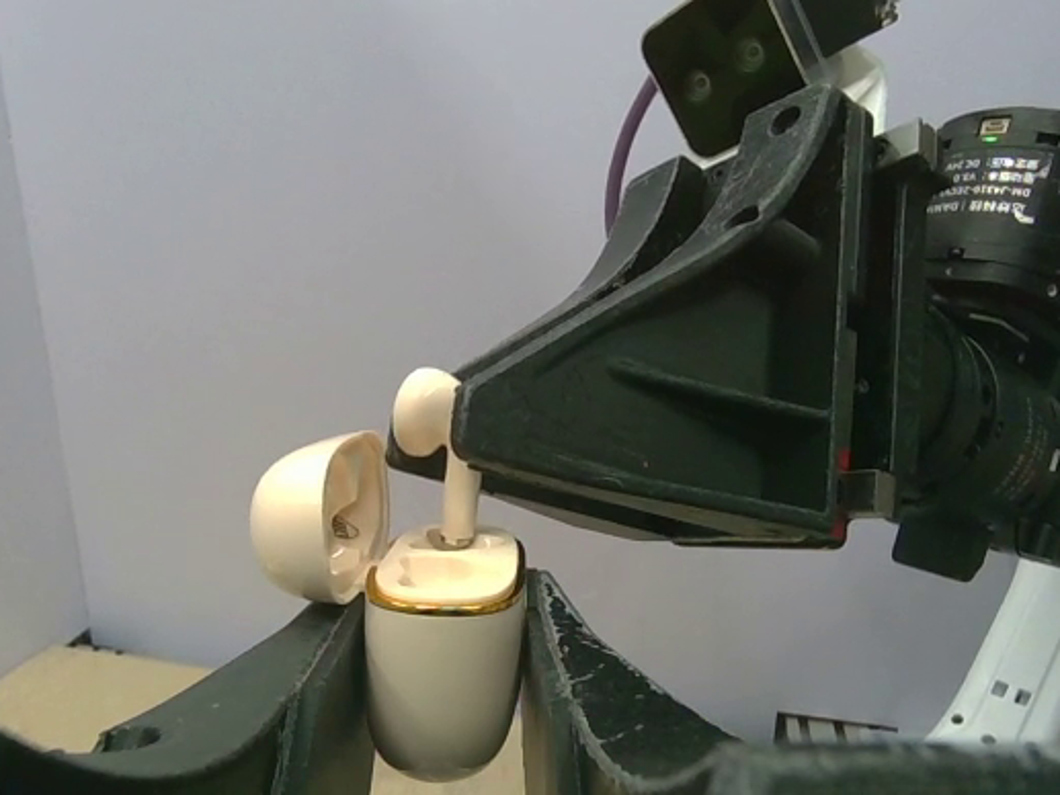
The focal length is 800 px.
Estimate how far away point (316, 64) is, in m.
0.653
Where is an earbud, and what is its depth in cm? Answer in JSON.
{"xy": [425, 402], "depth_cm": 14.7}
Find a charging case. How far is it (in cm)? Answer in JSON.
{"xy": [443, 609], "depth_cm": 10.3}
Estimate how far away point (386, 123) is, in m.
0.652
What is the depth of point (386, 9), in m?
0.626
